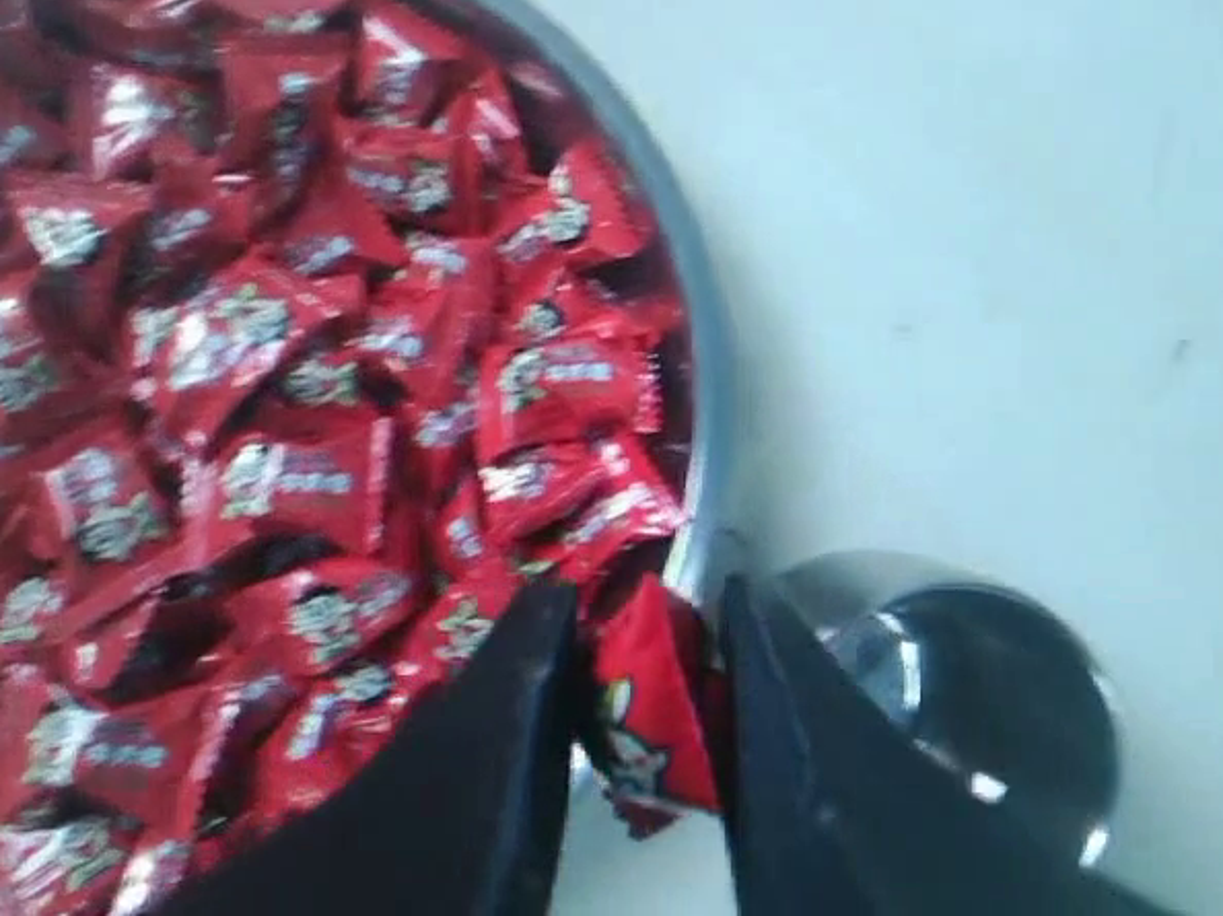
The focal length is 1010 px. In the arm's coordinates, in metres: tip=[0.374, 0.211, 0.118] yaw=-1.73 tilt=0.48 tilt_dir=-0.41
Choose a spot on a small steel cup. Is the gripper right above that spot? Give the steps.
Small steel cup: pixel (968, 682)
Where the gripper would land: (651, 649)
Error right in the picture ≈ 0.087 m
Error up in the picture ≈ -0.022 m
Picture right, in the arm's axes = (cos(yaw), sin(yaw)) = (cos(-1.73), sin(-1.73)) = (-0.159, -0.987)
Picture up, in the arm's axes = (-sin(yaw), cos(yaw)) = (0.987, -0.159)
Move = error right * picture right + error up * picture up = 0.087 * (-0.159, -0.987) + (-0.022) * (0.987, -0.159) = (-0.036, -0.082) m
Target = tip + move = (0.374, 0.211) + (-0.036, -0.082) = (0.338, 0.129) m
Distance to move = sqrt((-0.036)^2 + (-0.082)^2) = 0.090 m
Lined up (within 0.02 m)? 0.090 >= 0.02, so no
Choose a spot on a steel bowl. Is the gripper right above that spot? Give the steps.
Steel bowl: pixel (692, 371)
Where the gripper would land: (651, 649)
Error right in the picture ≈ 0.024 m
Error up in the picture ≈ 0.046 m
Picture right, in the arm's axes = (cos(yaw), sin(yaw)) = (cos(-1.73), sin(-1.73)) = (-0.159, -0.987)
Picture up, in the arm's axes = (-sin(yaw), cos(yaw)) = (0.987, -0.159)
Move = error right * picture right + error up * picture up = 0.024 * (-0.159, -0.987) + 0.046 * (0.987, -0.159) = (0.042, -0.031) m
Target = tip + move = (0.374, 0.211) + (0.042, -0.031) = (0.416, 0.180) m
Distance to move = sqrt(0.042^2 + (-0.031)^2) = 0.052 m
Lined up (within 0.02 m)? 0.052 >= 0.02, so no
